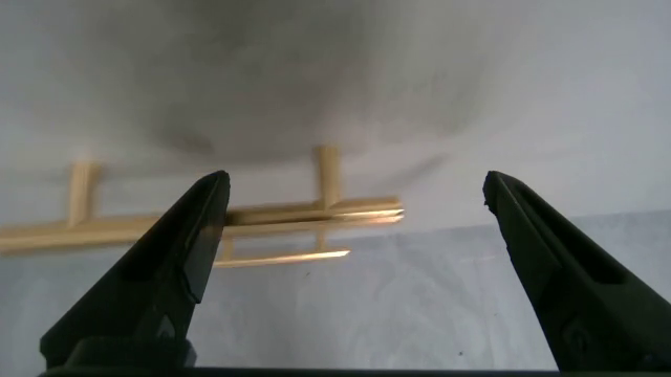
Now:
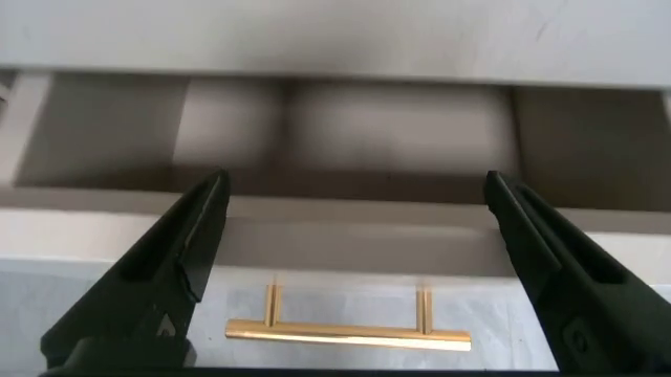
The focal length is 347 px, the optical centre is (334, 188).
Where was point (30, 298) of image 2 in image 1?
out of view
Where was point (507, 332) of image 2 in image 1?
[480, 307]
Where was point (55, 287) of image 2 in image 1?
out of view
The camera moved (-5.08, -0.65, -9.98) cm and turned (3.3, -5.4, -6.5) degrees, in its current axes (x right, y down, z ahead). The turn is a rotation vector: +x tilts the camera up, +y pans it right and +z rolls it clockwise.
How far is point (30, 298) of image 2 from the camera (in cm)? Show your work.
Same point in image 1: out of view, so can't triangulate
Depth: about 65.9 cm
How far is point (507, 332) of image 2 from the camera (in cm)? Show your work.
Same point in image 1: (480, 307)
Lens distortion: small
Corrected for the turn = (480, 307) rotated by (-3.3, 5.4, 6.5) degrees = (507, 355)
Shift in y = 355 - 332 = 23 px
Pixels from centre = 355 - 188 = 167 px
Depth = (focal length * move down - pixels from centre * move ahead) / shift = (347 * (-0.65) - 167 * (-9.98)) / 23 = (-225.55 - (-1666.66)) / 23 = 1441.11 / 23 = 62.7 cm
